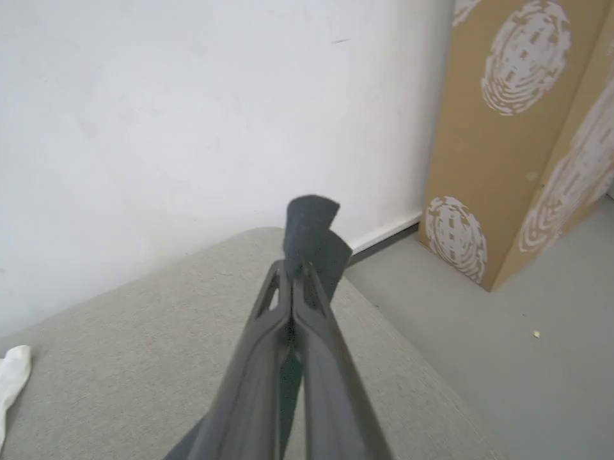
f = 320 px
The 3D distance between the grey floor located at (525, 358) and the spot at (449, 254) comes to 28.3 cm.
The 3D distance between the spot at (548, 169) and the spot at (478, 406) comes to 44.5 cm.
The 3D distance between the spot at (29, 184) and the spot at (325, 86) comes to 49.9 cm.
The 3D distance between the spot at (604, 87) and the spot at (351, 111) comes to 42.1 cm.
The distance between the lens and the grey floor located at (525, 358) is 64.8 cm.
Looking through the camera, the spot at (478, 406) is about 58.8 cm away.
